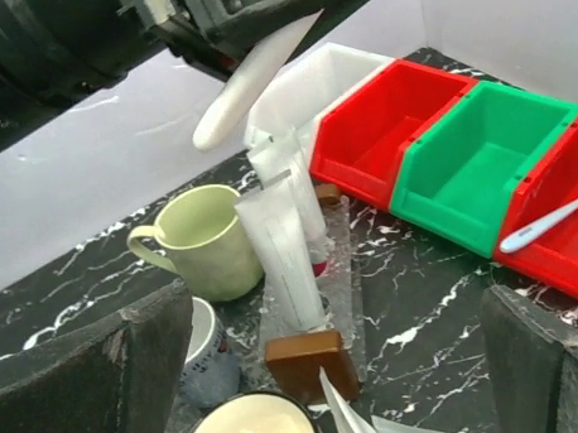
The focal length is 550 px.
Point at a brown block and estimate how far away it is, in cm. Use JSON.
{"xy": [299, 354], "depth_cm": 40.4}
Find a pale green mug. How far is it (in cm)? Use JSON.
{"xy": [188, 221], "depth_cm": 54.9}
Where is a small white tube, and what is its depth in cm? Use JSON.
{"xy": [265, 208], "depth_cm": 38.3}
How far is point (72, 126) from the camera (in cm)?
61.1
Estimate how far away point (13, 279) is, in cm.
65.3
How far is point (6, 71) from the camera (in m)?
0.19
